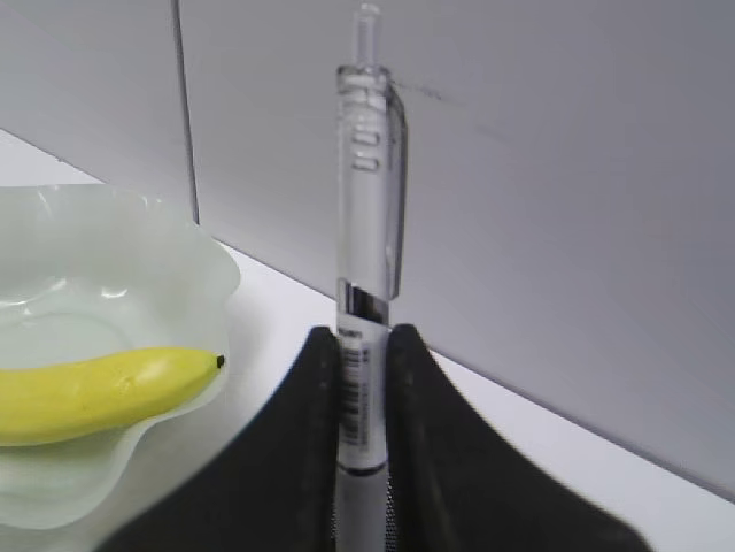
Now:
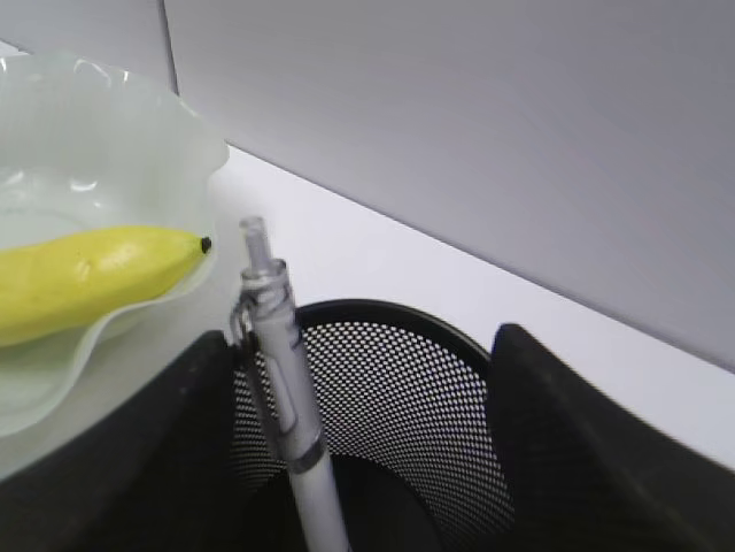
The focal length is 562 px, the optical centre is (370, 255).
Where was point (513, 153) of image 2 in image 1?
[469, 282]
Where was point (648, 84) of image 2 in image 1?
[565, 244]
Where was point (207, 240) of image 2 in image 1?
[221, 358]
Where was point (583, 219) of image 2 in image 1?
[526, 335]
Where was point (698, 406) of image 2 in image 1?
[620, 495]
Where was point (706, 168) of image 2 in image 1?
[614, 306]
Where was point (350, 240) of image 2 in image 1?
hidden
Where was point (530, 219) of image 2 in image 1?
[484, 332]
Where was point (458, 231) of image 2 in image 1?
[427, 337]
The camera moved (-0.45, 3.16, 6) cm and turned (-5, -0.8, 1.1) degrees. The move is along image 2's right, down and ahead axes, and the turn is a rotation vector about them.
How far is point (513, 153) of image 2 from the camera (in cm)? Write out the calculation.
In image 1: (469, 282)
Lens distortion: small
Corrected for the turn = (469, 282) rotated by (5, 0.8, -1.1) degrees = (477, 231)
Shift in y = 231 - 153 = 78 px
Pixels from centre = 231 - 255 = -24 px
Depth = (focal length · move down - pixels from centre · move ahead) / shift = (562 · 3.16 - (-24) · 6) / 78 = (1775.92 - (-144)) / 78 = 1919.92 / 78 = 24.6 cm
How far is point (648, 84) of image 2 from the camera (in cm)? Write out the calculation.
In image 1: (565, 244)
Lens distortion: small
Corrected for the turn = (565, 244) rotated by (5, 0.8, -1.1) degrees = (574, 191)
Shift in y = 191 - 84 = 107 px
Pixels from centre = 191 - 255 = -64 px
Depth = (focal length · move down - pixels from centre · move ahead) / shift = (562 · 3.16 - (-64) · 6) / 107 = (1775.92 - (-384)) / 107 = 2159.92 / 107 = 20.2 cm
